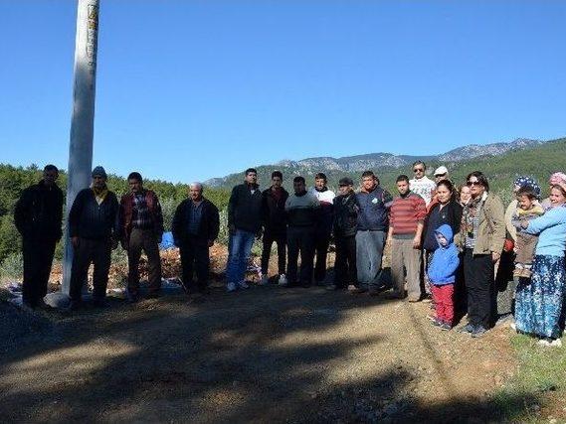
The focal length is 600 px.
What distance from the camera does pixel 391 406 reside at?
15.2 feet

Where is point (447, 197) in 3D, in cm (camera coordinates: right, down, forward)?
(185, -17, 677)

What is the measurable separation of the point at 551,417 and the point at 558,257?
194 centimetres

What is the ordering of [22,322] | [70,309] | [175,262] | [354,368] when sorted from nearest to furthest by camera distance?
[354,368]
[22,322]
[70,309]
[175,262]

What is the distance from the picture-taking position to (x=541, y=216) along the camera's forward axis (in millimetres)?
5666

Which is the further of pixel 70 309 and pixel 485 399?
pixel 70 309

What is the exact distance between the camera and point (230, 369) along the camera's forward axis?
561cm

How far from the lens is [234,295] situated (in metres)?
8.86

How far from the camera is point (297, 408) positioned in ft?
15.5

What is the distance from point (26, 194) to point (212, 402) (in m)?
4.39

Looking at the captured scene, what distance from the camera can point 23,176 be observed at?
1512 inches

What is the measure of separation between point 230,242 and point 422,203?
3133 mm

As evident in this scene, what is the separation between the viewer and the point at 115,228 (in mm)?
8240

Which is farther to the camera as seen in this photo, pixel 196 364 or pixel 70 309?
pixel 70 309

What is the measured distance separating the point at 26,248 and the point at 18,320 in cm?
125

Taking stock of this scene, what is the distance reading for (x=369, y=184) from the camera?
824 centimetres

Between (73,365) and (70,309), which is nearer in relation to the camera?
(73,365)

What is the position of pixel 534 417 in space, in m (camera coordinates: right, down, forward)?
(1.75, 1.43, 4.17)

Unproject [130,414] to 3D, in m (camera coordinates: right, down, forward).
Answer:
(-1.18, 1.58, 4.68)

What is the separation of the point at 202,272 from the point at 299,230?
1.60m

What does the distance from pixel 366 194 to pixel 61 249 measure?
19.8m

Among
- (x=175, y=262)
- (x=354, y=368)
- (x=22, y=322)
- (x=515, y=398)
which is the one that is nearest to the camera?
(x=515, y=398)

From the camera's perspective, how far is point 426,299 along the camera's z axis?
7.92 metres
